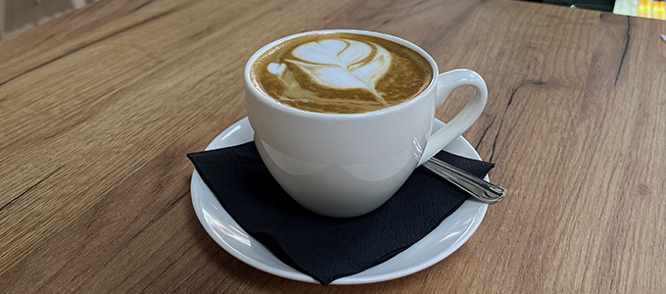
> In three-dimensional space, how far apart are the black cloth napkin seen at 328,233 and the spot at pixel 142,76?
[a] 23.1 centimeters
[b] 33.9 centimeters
[a] 23.1 centimeters
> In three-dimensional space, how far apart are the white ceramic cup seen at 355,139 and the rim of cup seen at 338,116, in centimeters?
1.5 centimeters
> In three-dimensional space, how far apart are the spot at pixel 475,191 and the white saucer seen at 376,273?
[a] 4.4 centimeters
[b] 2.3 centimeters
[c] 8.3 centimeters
[c] 8.3 centimeters
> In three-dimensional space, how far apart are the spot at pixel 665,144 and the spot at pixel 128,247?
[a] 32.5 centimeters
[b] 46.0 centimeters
[a] 32.5 centimeters
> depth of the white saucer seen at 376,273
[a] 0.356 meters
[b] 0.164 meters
[a] 0.356 meters
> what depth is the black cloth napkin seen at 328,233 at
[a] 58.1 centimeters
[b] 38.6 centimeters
[b] 38.6 centimeters
